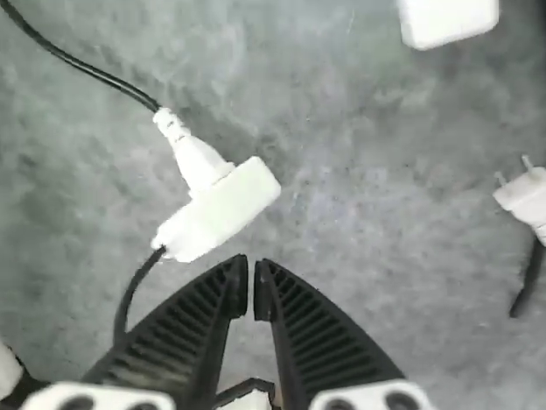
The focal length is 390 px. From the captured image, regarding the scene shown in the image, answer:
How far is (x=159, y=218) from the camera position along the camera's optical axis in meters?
0.20

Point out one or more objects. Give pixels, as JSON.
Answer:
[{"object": "white socket block", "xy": [224, 208]}, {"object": "white plug", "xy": [192, 153]}]

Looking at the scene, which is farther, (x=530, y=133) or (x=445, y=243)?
(x=445, y=243)

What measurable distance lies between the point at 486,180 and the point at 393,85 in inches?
2.68

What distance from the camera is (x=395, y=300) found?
0.22 meters

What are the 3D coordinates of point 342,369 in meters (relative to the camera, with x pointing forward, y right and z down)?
(0.086, 0.015, 0.036)

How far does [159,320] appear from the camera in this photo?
0.10 metres

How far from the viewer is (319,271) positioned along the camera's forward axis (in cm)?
21.4

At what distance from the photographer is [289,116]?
179 millimetres

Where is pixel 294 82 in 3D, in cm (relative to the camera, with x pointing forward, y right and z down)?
(17.3, 0.9, -5.4)

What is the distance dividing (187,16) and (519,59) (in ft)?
0.47

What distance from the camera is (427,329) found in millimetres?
230

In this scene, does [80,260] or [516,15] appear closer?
[516,15]

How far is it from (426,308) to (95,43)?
0.21 metres

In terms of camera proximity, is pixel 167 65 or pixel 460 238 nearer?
pixel 167 65

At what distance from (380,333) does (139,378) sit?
181 millimetres

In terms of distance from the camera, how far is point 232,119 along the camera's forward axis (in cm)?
18.0

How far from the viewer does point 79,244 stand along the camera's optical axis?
21.0cm
